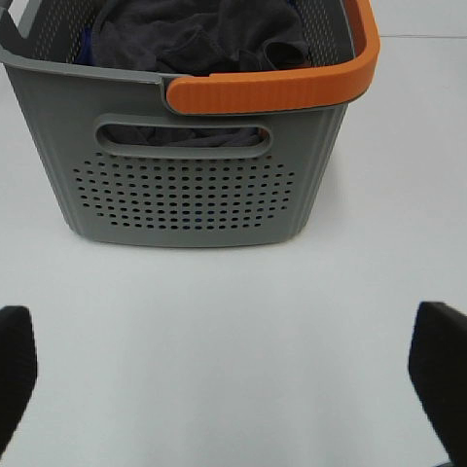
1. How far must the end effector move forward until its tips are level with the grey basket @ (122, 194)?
25.7 centimeters
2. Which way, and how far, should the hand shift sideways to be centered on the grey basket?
left 7.5 centimeters
